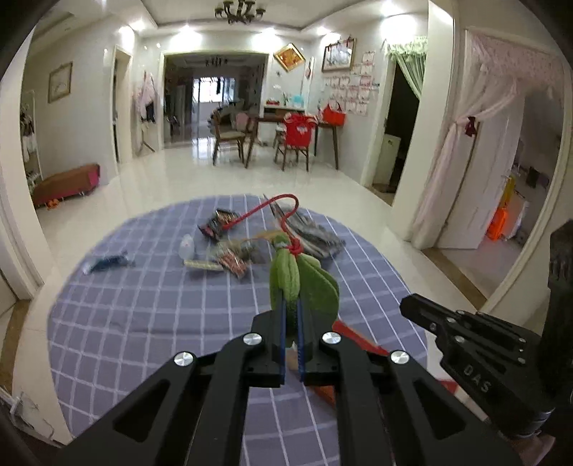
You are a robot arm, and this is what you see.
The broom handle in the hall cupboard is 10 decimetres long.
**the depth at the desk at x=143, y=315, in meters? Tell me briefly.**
About 0.22 metres.

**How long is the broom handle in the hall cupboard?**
The broom handle is 10 decimetres long.

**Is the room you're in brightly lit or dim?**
Brightly lit

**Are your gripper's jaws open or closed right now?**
Open

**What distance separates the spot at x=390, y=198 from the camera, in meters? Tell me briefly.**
About 2.61 metres.

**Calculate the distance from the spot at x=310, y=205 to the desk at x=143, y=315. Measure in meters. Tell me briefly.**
About 1.99 metres apart.

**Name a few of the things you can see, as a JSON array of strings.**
["patterned cloth", "red chair", "curtains", "ceiling light", "framed picture", "doorway"]

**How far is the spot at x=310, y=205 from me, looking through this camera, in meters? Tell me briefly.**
Roughly 2.12 metres from the viewpoint.

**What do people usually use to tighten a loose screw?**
A screwdriver

